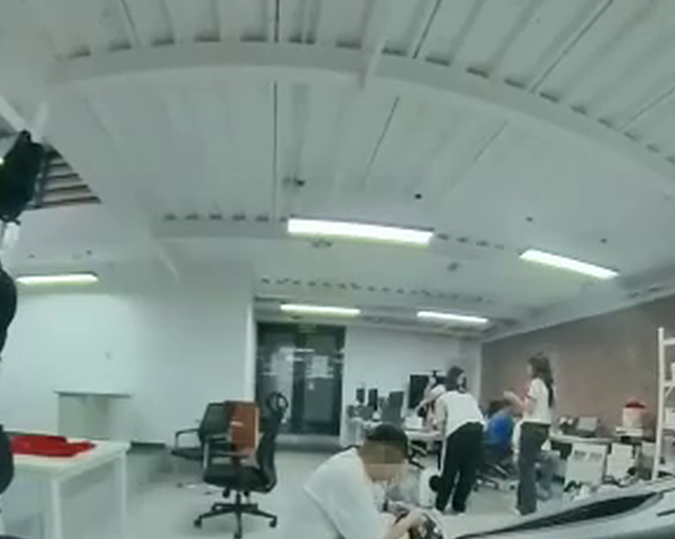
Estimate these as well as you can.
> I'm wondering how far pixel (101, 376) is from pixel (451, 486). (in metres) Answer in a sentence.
Pixel (451, 486) and pixel (101, 376) are 4.34 m apart.
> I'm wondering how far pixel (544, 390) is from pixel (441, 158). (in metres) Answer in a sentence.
Pixel (441, 158) and pixel (544, 390) are 2.38 m apart.
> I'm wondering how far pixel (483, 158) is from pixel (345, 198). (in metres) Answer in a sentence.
Pixel (345, 198) and pixel (483, 158) are 1.22 m apart.
